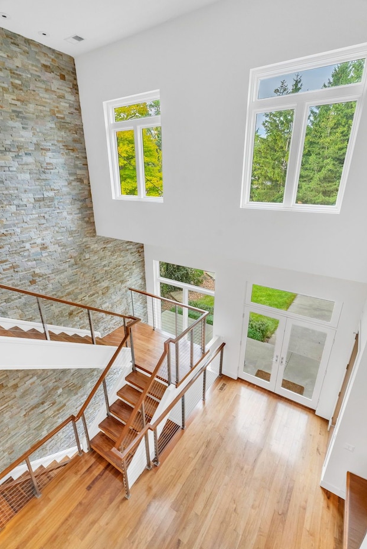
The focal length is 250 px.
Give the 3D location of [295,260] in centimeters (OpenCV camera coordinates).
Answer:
(141, -17, 312)

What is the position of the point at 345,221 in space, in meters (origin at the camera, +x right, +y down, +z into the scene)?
(1.78, -0.58, 2.75)

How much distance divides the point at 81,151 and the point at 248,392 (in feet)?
18.7

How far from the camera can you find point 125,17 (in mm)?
3074

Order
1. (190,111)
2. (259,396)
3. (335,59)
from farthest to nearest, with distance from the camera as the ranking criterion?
(259,396) > (190,111) > (335,59)

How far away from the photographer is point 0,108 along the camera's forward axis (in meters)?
3.33

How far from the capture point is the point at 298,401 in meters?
4.99

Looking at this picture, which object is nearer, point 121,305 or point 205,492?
point 205,492

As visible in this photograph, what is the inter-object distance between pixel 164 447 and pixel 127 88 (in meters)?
5.61

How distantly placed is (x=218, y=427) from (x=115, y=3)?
20.2 ft

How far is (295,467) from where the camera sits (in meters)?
3.81

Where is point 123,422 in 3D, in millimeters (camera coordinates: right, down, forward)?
(-1031, 2524, 4232)

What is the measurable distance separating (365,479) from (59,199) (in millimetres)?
5972

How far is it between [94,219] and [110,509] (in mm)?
4430

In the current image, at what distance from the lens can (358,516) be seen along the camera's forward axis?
2.84 metres

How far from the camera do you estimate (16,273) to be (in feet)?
12.4

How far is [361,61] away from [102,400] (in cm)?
665

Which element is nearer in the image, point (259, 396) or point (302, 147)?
point (302, 147)

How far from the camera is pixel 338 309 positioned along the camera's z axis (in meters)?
4.17

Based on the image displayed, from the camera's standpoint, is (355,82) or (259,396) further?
(259,396)

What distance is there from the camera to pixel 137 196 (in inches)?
170

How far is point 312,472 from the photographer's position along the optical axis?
3.75 m

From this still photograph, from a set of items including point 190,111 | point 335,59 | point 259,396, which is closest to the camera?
point 335,59
